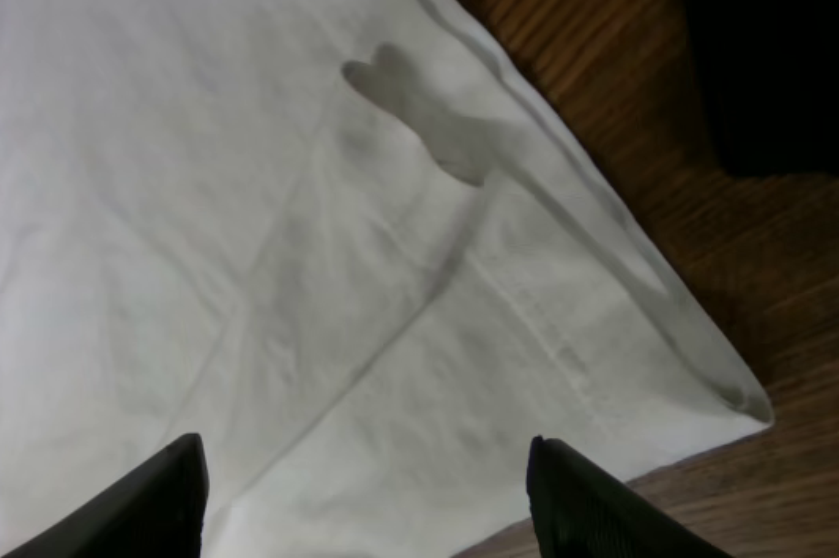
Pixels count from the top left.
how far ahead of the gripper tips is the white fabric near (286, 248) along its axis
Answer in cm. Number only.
9.2
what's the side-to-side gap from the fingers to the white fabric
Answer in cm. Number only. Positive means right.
-3.2
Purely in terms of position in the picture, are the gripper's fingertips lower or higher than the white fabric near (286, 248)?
lower
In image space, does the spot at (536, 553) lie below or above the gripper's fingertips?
below
